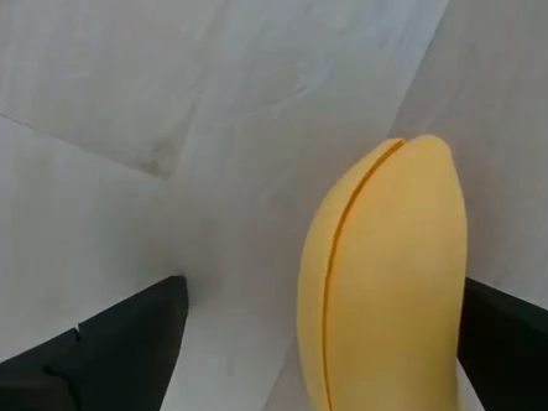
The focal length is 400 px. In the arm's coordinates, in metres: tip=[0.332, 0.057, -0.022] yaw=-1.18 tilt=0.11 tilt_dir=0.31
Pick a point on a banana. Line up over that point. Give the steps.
Banana: pixel (384, 297)
Going straight down, the gripper lands at: (317, 296)
Error right in the image ≈ 0.010 m
Error up in the image ≈ 0.012 m
Image right, in the arm's axes = (cos(yaw), sin(yaw)) = (cos(-1.18), sin(-1.18)) = (0.381, -0.925)
Image up, in the arm's axes = (-sin(yaw), cos(yaw)) = (0.925, 0.381)
Move = error right × image right + error up × image up = 0.010 × (0.381, -0.925) + 0.012 × (0.925, 0.381) = (0.015, -0.005) m
New position = tip + move = (0.332, 0.057) + (0.015, -0.005) = (0.347, 0.052) m
Distance to move = √(0.015² + (-0.005)²) = 0.016 m
Lined up before the move (within 0.02 m)? 0.016 < 0.02, so yes
